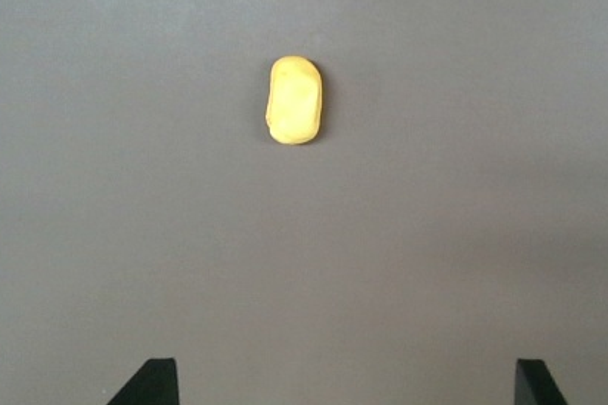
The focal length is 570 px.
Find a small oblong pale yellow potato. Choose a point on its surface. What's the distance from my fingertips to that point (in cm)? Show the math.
Where the fingertips would meet: pixel (347, 397), depth ≈ 16.4 cm
Small oblong pale yellow potato: pixel (295, 96), depth ≈ 60.0 cm
Forward = object depth - fingertip depth = 60.0 - 16.4 = 43.6 cm
Right of the fingertips ≈ -8.2 cm
Down from the fingertips ≈ -15.0 cm
Total distance = √(forward² + right² + down²) = √(43.6² + (-8.2)² + (-15.0)²) = 46.8 cm
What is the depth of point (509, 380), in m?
0.70
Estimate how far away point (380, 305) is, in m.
0.69
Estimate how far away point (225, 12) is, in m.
0.63
